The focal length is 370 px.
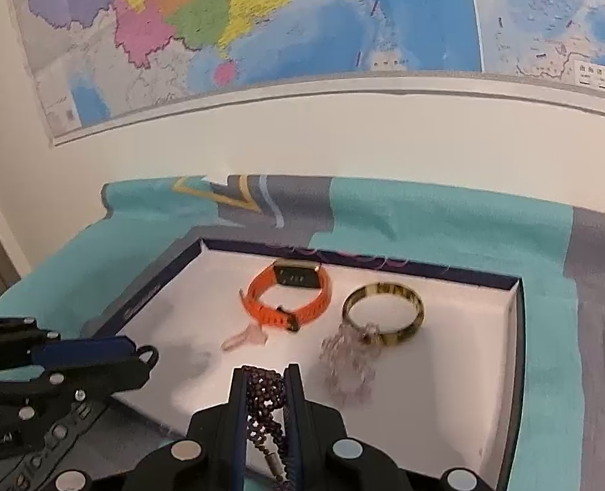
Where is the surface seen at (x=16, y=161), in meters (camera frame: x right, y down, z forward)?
(-0.775, -0.262, 0.789)

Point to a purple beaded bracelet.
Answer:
[263,402]

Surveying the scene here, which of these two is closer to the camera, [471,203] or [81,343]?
[81,343]

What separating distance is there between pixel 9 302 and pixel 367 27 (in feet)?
1.77

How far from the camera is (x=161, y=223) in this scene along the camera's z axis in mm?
507

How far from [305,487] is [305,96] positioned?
372 millimetres

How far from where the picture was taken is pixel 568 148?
0.883 ft

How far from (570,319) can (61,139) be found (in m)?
0.84

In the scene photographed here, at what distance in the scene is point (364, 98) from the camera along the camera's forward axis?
347 mm

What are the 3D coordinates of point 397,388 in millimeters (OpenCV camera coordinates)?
(61, 87, 215)

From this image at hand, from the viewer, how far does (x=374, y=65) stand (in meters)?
0.32

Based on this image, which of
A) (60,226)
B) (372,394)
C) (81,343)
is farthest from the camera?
(60,226)

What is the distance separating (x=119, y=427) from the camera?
215mm

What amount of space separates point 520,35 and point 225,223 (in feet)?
1.34

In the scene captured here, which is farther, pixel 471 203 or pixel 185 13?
pixel 185 13

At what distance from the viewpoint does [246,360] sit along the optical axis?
0.26m

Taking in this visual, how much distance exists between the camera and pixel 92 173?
2.086ft

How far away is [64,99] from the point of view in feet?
1.82
